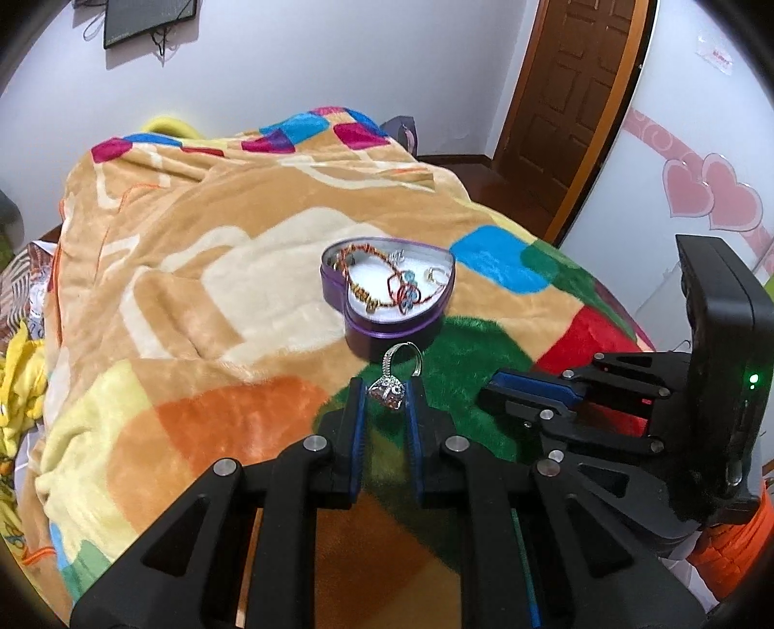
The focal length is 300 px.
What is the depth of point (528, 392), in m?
0.157
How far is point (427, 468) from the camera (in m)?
0.072
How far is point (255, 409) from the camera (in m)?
0.153
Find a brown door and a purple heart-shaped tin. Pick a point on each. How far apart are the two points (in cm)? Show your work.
Brown door: pixel (571, 97), depth ~ 115.8 cm
Purple heart-shaped tin: pixel (387, 329), depth ~ 17.0 cm
Gap across the image ~ 168.2 cm
Depth gap = 115.8 - 17.0 = 98.8 cm
Total distance = sqrt(gap across the image**2 + depth gap**2) = sqrt(168.2**2 + 98.8**2) = 195.1 cm
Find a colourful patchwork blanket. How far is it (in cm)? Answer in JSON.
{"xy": [194, 291], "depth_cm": 20.2}
